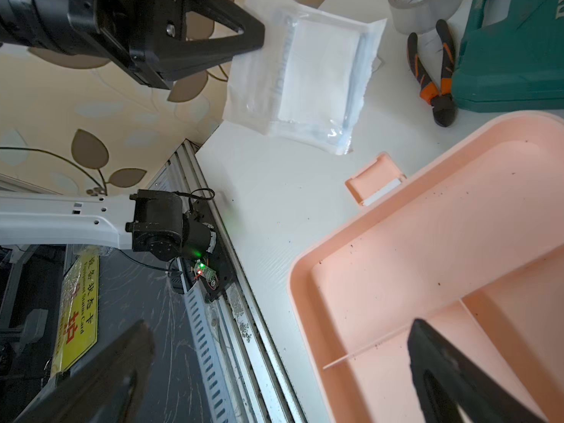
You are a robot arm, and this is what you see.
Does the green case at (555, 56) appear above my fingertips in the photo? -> Yes.
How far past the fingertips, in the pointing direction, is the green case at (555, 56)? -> Looks like 202 millimetres.
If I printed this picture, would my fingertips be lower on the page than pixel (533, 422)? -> No.
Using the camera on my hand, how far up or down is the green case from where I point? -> I'd say 85 millimetres up.
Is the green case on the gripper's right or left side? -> Right.
